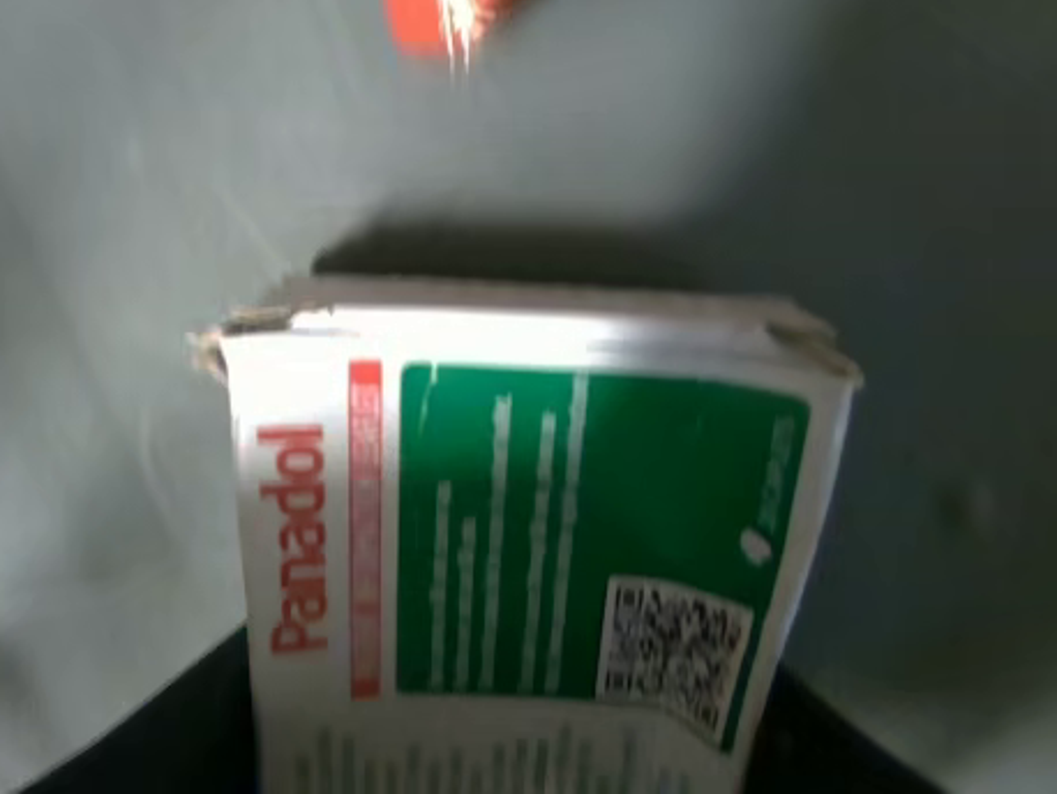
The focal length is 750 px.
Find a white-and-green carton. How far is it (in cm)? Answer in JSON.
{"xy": [538, 458], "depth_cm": 6.0}
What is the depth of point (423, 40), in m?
0.075
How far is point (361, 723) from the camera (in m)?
0.067
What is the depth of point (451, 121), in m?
0.078
